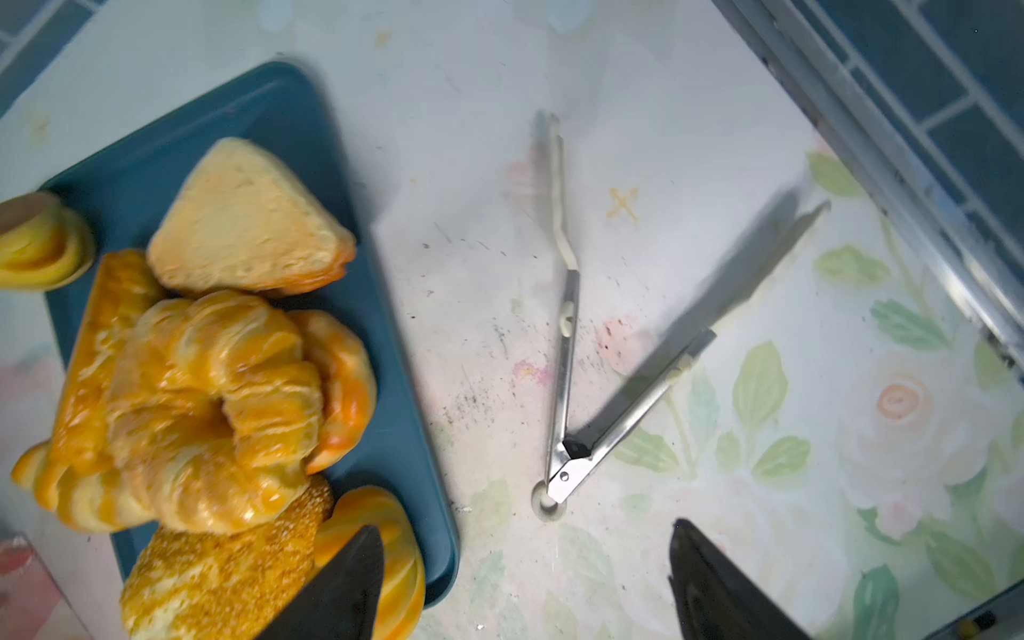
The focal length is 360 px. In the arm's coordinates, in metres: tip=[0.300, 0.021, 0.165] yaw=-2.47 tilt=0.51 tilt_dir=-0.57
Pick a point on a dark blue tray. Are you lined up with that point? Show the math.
Dark blue tray: pixel (119, 188)
Where the gripper would land: (557, 416)
Error right in the image ≈ -0.351 m
Error up in the image ≈ 0.167 m
Image right, in the arm's axes = (cos(yaw), sin(yaw)) = (cos(-2.47), sin(-2.47)) = (-0.783, -0.622)
Image up, in the arm's axes = (-sin(yaw), cos(yaw)) = (0.622, -0.783)
Move = error right · image right + error up · image up = -0.351 · (-0.783, -0.622) + 0.167 · (0.622, -0.783) = (0.379, 0.088) m
Target = tip + move = (0.300, 0.021) + (0.379, 0.088) = (0.679, 0.109) m
Distance to move = √(0.379² + 0.088²) = 0.389 m
Lined up (within 0.02 m)? 0.389 ≥ 0.02, so no
